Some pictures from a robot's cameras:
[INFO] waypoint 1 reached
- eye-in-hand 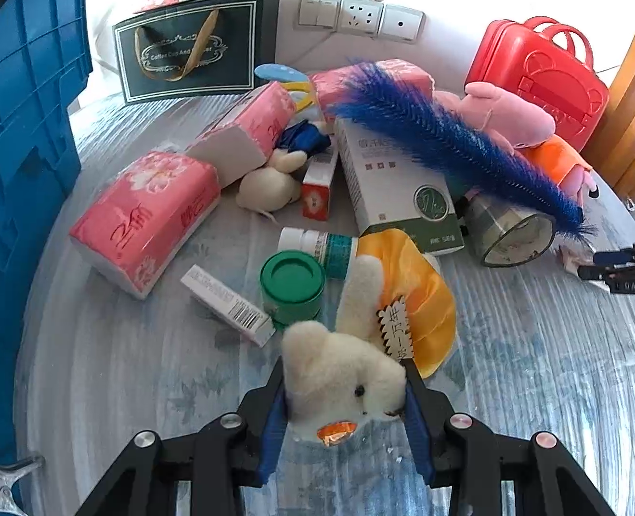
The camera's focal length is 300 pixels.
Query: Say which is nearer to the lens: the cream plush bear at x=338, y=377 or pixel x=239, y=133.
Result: The cream plush bear at x=338, y=377.
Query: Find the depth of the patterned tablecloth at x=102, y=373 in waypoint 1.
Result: Around 0.167 m.
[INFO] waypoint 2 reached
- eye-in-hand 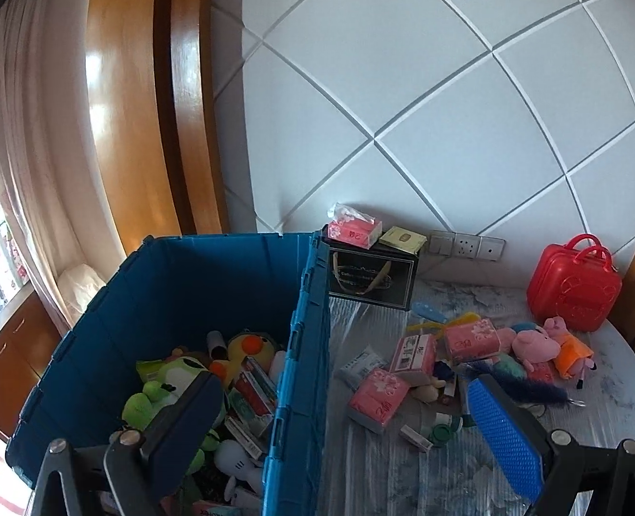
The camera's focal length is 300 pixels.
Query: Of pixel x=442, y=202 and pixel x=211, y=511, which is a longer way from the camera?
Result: Pixel x=442, y=202.
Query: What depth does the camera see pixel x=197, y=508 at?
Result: Around 0.301 m.
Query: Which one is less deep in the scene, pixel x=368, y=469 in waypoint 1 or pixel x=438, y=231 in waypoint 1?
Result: Pixel x=368, y=469 in waypoint 1.
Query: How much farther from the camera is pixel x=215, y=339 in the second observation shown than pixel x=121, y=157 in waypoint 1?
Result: 0.346 m.
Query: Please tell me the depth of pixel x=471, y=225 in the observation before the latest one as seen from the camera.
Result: Around 0.242 m.
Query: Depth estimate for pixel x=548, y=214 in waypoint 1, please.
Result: Around 0.217 m.
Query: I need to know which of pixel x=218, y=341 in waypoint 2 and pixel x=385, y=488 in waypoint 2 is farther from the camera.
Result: Pixel x=218, y=341 in waypoint 2.
